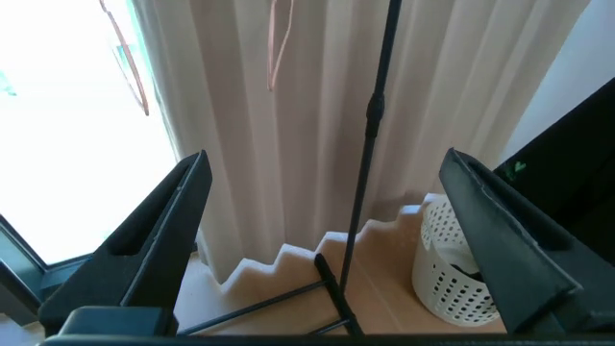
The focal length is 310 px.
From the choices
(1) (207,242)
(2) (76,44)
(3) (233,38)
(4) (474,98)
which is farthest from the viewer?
(4) (474,98)

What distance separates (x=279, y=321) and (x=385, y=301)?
41.2 centimetres

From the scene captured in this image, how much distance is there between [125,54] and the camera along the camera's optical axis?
0.797 m

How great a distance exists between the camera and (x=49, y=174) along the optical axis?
3.213 feet

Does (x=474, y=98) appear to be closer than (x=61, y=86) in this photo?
No

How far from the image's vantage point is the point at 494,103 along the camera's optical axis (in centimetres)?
124.9

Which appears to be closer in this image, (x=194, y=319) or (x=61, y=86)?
(x=61, y=86)

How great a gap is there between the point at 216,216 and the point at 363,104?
1.923ft

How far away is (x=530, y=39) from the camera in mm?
1085

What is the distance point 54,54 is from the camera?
30.98 inches

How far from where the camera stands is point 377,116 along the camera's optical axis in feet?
2.139

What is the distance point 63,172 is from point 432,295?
4.222 feet

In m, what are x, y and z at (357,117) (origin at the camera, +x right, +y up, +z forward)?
(0.167, 0.176, 1.021)

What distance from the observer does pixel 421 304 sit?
1200mm

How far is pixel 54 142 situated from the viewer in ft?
3.032

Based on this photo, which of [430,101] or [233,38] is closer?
[233,38]

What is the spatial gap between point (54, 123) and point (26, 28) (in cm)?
26.0

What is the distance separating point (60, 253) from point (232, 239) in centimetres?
66.5

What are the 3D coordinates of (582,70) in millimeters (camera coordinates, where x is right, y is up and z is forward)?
(1008, 369, 1145)

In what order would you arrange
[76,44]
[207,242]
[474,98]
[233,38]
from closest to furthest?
1. [233,38]
2. [76,44]
3. [207,242]
4. [474,98]

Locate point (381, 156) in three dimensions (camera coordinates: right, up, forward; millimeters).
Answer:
(276, 59, 1167)

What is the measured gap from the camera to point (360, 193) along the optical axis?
31.71 inches

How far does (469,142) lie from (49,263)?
1757 millimetres
